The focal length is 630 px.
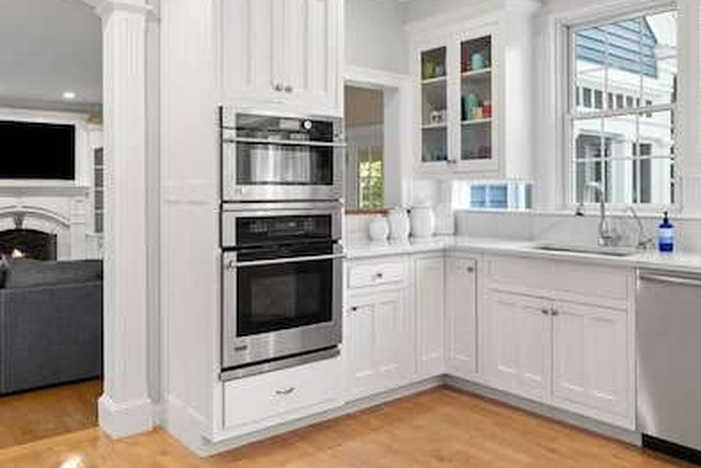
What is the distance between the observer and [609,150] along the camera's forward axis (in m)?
3.95

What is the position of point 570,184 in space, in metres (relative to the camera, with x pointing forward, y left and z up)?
(4.12, -1.45, 0.33)

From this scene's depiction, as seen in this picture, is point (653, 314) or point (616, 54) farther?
point (616, 54)

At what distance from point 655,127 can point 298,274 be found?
2304 millimetres

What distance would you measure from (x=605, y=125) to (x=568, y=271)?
45.3 inches

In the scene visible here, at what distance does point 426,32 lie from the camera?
4.42 meters

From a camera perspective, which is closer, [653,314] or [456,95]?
[653,314]

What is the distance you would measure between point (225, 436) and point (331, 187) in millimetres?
1346

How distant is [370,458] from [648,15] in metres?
2.99

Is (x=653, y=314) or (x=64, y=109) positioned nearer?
(x=653, y=314)

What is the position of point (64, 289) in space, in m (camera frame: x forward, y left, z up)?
(4.32, 1.90, -0.36)

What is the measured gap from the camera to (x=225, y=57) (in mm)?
3000

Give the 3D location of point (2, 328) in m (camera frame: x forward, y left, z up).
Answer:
(4.13, 2.20, -0.59)

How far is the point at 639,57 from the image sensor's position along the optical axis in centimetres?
378

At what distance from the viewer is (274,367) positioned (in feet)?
10.7

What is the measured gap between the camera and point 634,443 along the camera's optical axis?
3186mm

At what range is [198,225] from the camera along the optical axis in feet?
10.3

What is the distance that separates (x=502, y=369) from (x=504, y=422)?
33 centimetres

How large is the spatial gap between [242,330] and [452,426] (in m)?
1.29

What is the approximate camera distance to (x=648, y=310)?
3.03 m

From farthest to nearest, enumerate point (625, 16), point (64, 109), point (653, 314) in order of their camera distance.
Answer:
point (64, 109), point (625, 16), point (653, 314)

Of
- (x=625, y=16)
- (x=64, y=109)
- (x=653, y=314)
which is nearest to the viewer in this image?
(x=653, y=314)

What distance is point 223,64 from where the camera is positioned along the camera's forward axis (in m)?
3.00
